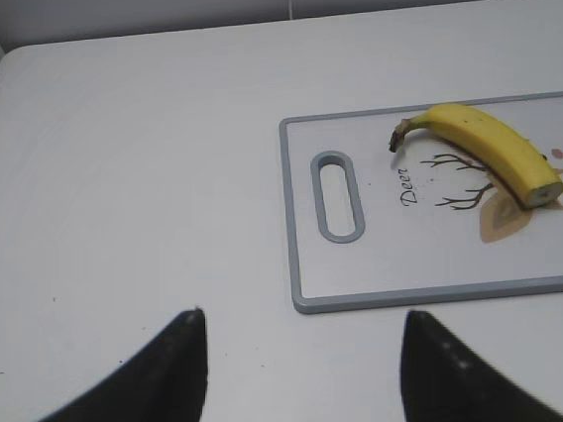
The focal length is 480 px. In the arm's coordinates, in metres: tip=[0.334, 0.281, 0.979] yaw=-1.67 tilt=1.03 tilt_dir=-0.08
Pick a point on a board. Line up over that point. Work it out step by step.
Board: pixel (441, 287)
Where the gripper would land: below the picture
Gap right in the picture ≈ 0.104 m
Gap up in the picture ≈ 0.141 m
Picture right, in the arm's axes = (cos(yaw), sin(yaw)) = (cos(-1.67), sin(-1.67)) = (-0.099, -0.995)
Picture up, in the arm's axes = (-sin(yaw), cos(yaw)) = (0.995, -0.099)
Move = gap right · picture right + gap up · picture up = 0.104 · (-0.099, -0.995) + 0.141 · (0.995, -0.099) = (0.130, -0.117) m
New position = tip + move = (0.334, 0.281) + (0.130, -0.117) = (0.464, 0.164) m
Length of the move = √(0.130² + (-0.117)²) = 0.175 m
Already lined up (within 0.02 m)? 0.175 ≥ 0.02, so no
